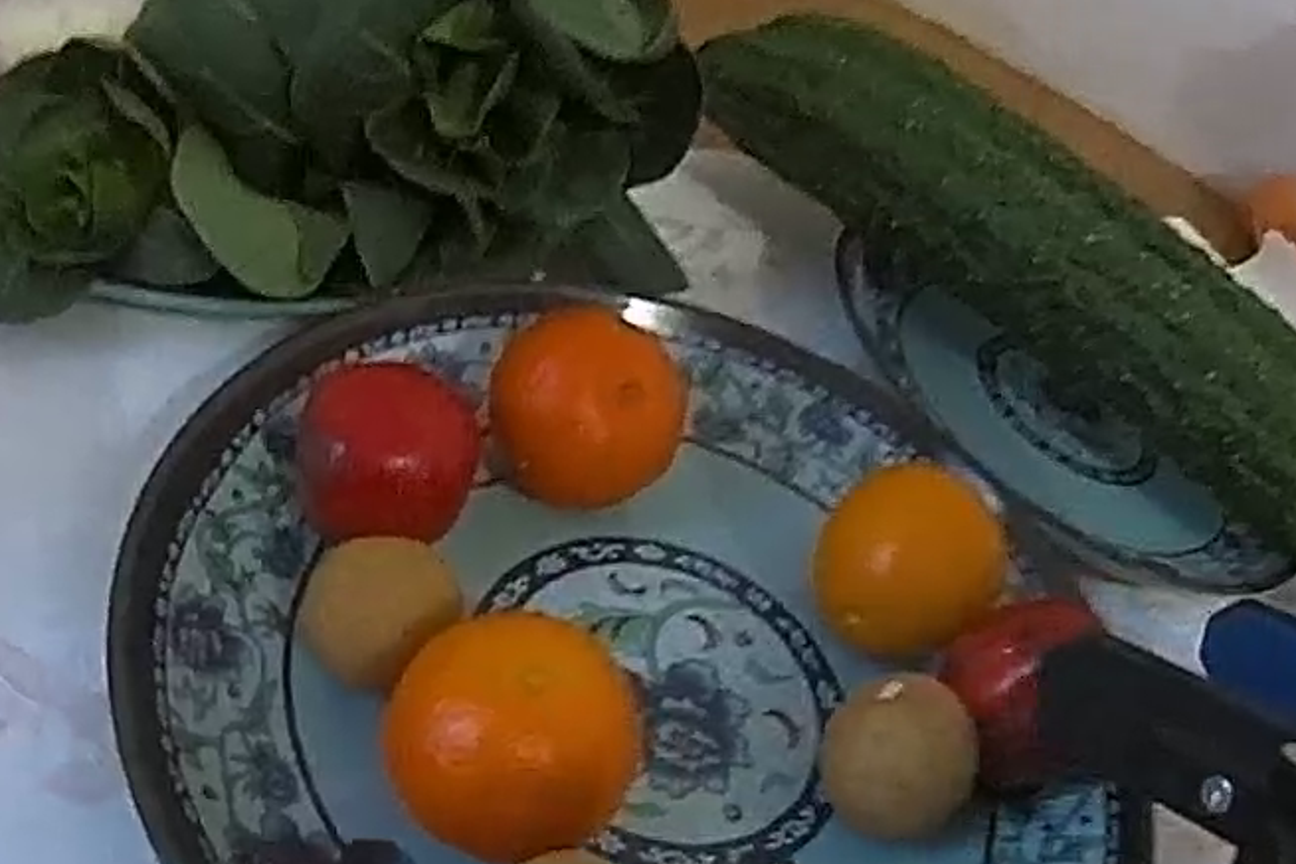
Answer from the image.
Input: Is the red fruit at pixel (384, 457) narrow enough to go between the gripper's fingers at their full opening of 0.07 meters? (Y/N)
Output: Y
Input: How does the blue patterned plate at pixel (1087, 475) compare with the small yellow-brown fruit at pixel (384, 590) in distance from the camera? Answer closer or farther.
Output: farther
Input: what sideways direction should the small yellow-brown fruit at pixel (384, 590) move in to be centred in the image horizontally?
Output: right
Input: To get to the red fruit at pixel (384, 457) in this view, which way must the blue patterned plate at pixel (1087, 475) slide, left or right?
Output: left
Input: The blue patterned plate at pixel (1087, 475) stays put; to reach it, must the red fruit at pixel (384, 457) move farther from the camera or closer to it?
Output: farther
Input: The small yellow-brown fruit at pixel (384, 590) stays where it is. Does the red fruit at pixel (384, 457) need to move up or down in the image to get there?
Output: down
